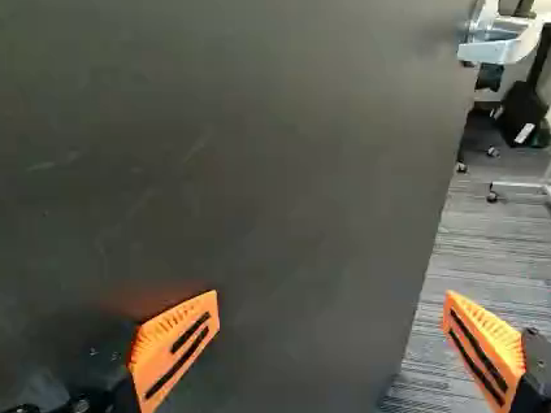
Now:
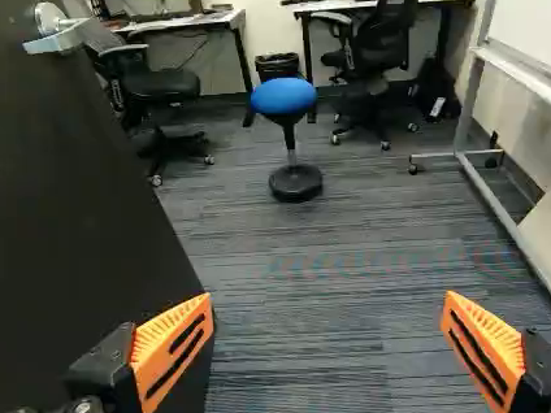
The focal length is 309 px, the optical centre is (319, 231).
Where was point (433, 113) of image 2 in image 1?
[518, 140]
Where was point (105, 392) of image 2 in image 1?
on the gripper
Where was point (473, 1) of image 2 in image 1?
out of view
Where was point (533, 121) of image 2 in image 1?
out of view
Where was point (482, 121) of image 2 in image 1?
out of view
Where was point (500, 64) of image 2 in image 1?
out of view
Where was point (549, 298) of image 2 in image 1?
out of view
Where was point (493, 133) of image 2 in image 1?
out of view
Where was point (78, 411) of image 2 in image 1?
on the gripper
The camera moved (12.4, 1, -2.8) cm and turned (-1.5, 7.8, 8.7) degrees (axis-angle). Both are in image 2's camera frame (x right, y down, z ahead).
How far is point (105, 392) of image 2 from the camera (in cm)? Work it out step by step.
Same point in image 1: it moves with the camera, so can't triangulate
Depth by eye ≈ 11.0 cm
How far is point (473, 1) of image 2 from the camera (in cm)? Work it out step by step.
Same point in image 1: out of view, so can't triangulate
Depth by eye ≈ 210.5 cm
